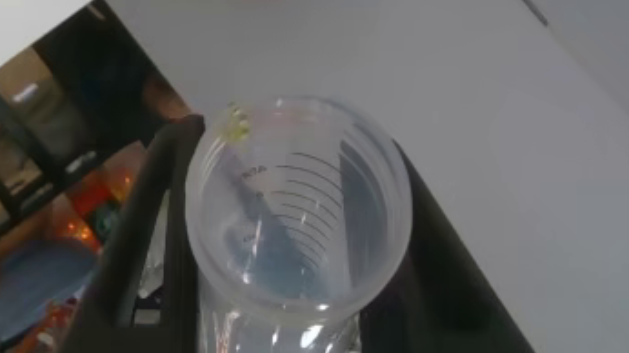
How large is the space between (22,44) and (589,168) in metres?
0.398

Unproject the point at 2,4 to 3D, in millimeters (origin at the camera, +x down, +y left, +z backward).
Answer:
(-91, 164, -289)

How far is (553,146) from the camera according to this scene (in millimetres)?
462

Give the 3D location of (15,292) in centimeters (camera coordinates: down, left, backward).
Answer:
(16.7, 43.0, -79.8)

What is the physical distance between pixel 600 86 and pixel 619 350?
0.708 ft

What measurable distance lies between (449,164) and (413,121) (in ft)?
0.147

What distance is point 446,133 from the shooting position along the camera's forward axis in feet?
1.592

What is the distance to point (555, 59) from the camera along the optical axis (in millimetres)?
418

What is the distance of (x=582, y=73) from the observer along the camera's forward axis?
0.409 meters

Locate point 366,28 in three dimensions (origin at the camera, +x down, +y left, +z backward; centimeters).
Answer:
(-11.8, -4.0, -48.1)

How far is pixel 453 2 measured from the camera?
0.449 m

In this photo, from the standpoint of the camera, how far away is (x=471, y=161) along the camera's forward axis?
48.4 cm

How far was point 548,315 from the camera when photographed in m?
0.498

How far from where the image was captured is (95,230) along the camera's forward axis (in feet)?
2.715

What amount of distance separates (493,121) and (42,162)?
23.67 inches

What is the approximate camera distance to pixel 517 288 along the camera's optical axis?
0.499 m

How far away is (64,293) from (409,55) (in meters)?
0.612

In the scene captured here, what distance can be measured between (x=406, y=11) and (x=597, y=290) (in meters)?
0.255

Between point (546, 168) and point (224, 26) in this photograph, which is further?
point (224, 26)
